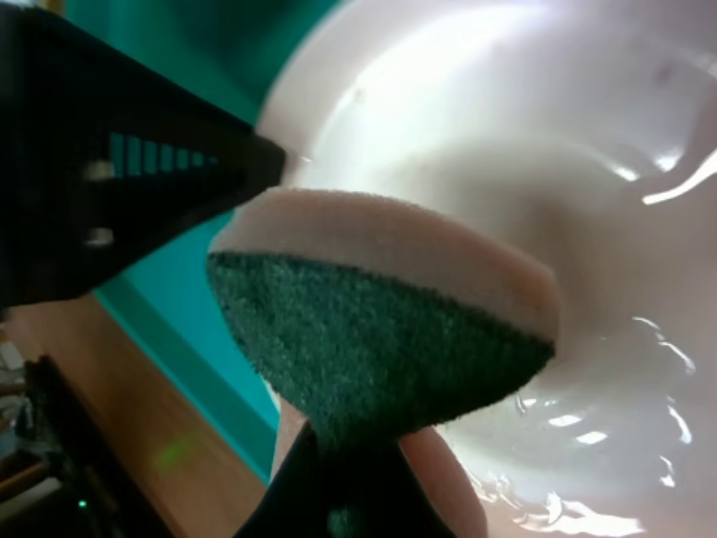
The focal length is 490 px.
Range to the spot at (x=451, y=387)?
Somewhere near 0.069m.
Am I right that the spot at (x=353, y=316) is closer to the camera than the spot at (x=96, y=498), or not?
yes
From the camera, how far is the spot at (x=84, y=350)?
Close to 0.358m.
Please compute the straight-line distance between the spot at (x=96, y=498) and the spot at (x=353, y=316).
They're about 0.397m apart.
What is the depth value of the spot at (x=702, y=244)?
It's about 0.111m away.
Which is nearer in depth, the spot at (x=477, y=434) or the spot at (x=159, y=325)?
It's the spot at (x=477, y=434).
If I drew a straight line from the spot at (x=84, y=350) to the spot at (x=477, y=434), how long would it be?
I'd say 0.316m.
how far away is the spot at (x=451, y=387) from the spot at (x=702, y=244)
It's about 0.081m.
